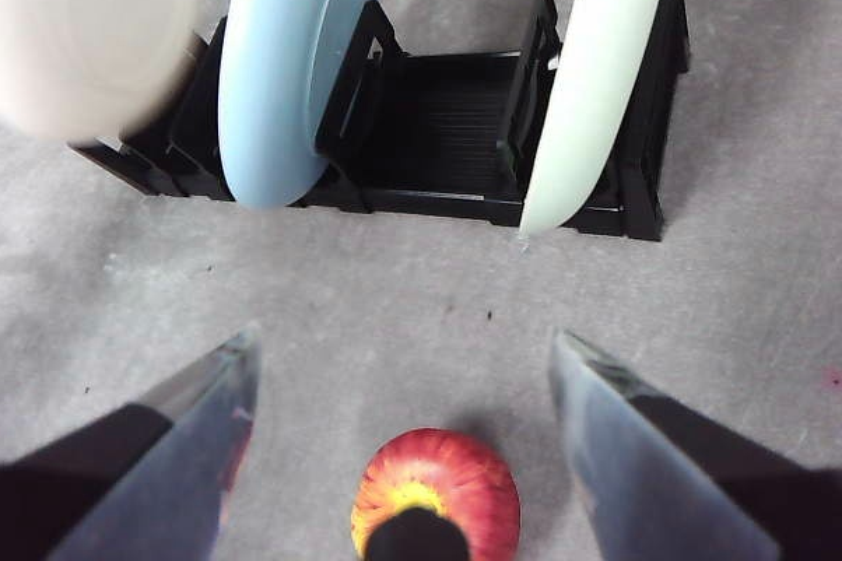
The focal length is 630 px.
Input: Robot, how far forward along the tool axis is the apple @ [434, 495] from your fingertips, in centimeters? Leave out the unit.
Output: 8.6
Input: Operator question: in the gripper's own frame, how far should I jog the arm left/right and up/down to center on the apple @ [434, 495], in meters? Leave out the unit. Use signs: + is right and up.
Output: [+0.011, -0.125]
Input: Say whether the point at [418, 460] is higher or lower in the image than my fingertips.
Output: lower
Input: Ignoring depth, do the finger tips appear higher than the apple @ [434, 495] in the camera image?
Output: yes
